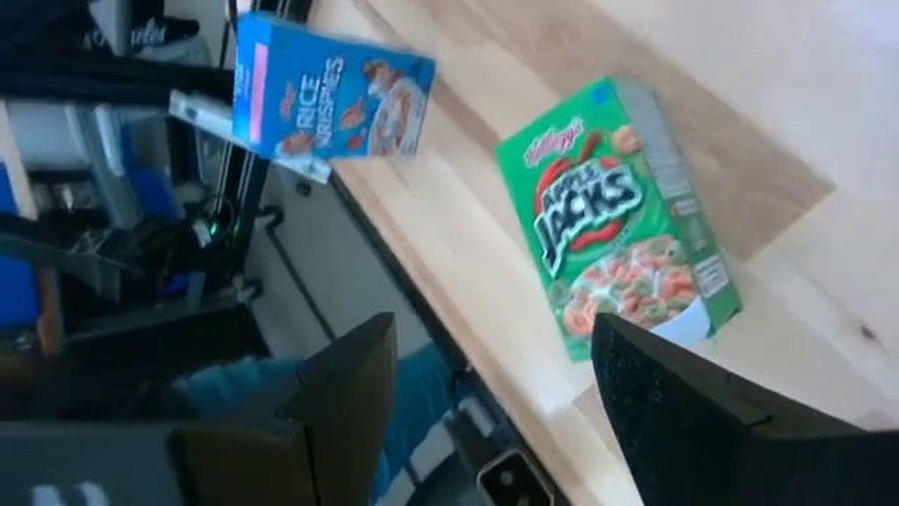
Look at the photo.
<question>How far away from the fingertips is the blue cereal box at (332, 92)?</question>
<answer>About 22.4 cm.</answer>
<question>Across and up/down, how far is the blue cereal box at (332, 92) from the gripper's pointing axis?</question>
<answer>8.7 cm to the left, 5.3 cm up.</answer>
